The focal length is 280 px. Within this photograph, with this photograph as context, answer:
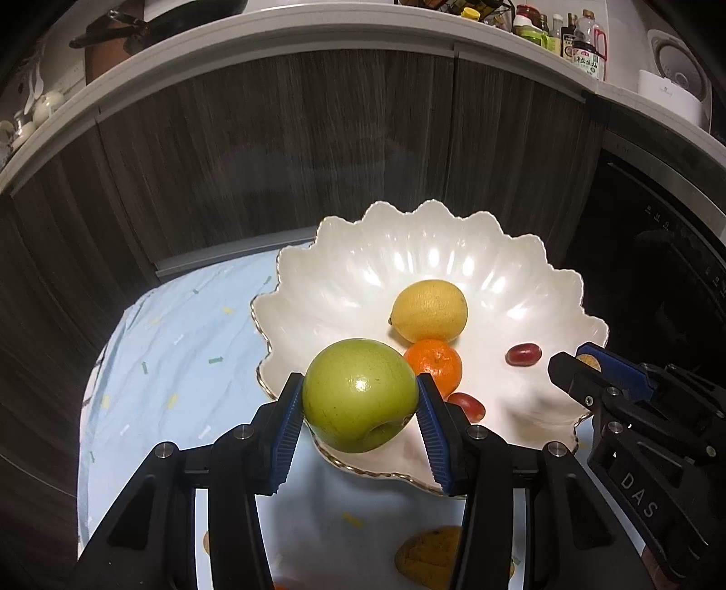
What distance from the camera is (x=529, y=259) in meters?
0.248

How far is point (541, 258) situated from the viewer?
0.238 meters

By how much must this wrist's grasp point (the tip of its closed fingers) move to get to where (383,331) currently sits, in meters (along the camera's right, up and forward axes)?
(0.022, 0.013, 0.123)

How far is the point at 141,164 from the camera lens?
30.4cm

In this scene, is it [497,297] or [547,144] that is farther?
[547,144]

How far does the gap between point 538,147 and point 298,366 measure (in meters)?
0.599

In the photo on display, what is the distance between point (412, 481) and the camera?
4.57 inches

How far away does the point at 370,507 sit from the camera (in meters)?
0.154

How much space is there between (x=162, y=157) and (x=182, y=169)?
0.147 feet

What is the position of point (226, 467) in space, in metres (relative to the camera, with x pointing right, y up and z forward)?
(-0.033, -0.040, 0.056)

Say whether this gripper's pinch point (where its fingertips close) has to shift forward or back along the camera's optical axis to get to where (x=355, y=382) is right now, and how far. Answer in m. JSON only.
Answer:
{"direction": "back", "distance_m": 0.038}

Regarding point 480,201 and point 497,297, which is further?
point 480,201

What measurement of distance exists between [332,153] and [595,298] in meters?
0.695

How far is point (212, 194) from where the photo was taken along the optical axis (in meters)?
0.388

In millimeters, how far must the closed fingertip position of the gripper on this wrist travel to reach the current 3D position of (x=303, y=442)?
95

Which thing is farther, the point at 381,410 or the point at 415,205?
the point at 415,205

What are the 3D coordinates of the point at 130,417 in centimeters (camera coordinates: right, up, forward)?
(-21.6, -10.3, 18.2)

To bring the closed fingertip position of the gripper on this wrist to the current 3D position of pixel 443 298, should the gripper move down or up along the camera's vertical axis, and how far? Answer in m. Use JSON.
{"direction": "up", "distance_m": 0.042}

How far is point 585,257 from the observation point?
1.742 feet

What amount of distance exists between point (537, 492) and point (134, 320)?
392mm

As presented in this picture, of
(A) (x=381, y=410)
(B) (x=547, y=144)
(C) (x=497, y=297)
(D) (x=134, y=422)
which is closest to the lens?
(A) (x=381, y=410)

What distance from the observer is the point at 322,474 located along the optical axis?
17.1 centimetres

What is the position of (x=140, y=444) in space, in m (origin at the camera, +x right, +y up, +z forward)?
(-0.192, -0.120, 0.166)

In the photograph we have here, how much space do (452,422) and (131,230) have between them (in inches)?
22.53

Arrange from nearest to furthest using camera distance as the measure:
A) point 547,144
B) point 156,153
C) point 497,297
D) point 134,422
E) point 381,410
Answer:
point 381,410 < point 134,422 < point 497,297 < point 156,153 < point 547,144

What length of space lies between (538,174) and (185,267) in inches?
29.64

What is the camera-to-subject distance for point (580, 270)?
55.8 centimetres
